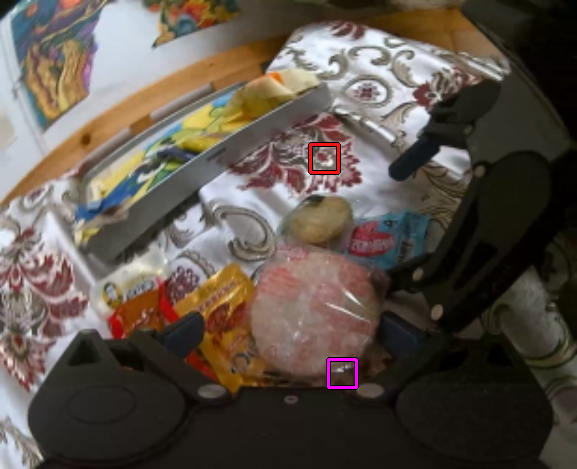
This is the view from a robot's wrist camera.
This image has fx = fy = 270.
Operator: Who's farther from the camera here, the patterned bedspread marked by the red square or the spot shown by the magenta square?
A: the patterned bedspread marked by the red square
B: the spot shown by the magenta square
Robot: A
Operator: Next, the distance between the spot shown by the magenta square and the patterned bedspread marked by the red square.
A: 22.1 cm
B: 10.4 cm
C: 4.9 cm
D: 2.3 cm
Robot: A
